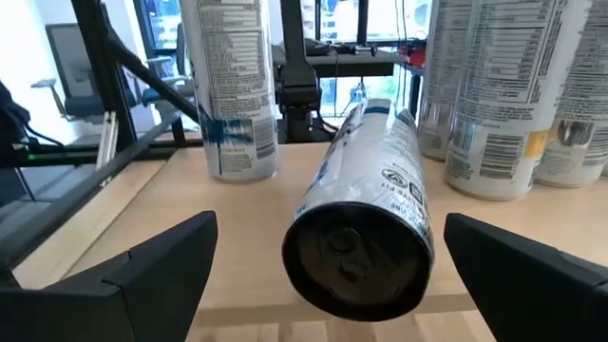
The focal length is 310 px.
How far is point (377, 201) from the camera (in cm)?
10.4
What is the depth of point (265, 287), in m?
0.144
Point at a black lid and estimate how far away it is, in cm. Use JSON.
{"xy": [357, 259], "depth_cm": 11.7}
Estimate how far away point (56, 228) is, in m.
0.439
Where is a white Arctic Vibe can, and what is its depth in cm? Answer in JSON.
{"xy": [450, 15], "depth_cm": 21.6}
